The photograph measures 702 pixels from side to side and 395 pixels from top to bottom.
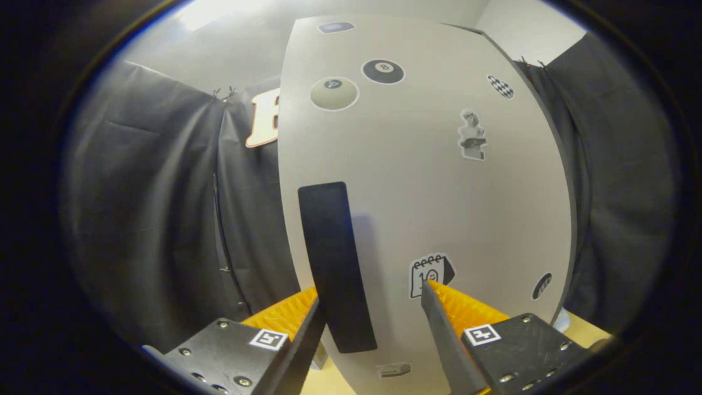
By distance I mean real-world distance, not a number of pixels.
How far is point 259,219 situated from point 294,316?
691mm

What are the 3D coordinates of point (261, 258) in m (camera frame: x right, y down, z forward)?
(-0.338, 0.253, 0.687)

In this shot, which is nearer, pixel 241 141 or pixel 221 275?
pixel 221 275

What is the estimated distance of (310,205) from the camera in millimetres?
121

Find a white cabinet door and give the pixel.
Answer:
[422,177]

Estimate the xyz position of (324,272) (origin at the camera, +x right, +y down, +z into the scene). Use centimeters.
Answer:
(-1.7, 5.1, 11.7)

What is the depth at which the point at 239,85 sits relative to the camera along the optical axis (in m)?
0.819

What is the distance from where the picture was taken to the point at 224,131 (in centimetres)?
77.7

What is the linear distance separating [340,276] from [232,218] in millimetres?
748

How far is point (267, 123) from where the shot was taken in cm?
75.1

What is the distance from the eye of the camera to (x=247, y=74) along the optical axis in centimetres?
82.7

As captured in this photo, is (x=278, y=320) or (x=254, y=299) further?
(x=254, y=299)

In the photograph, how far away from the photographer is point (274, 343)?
61mm

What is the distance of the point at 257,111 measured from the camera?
2.520 ft

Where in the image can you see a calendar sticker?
(430, 274)

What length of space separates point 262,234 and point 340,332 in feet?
2.202

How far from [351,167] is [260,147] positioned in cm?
72.6

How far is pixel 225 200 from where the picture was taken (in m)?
0.717

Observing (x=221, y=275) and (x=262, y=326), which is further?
(x=221, y=275)
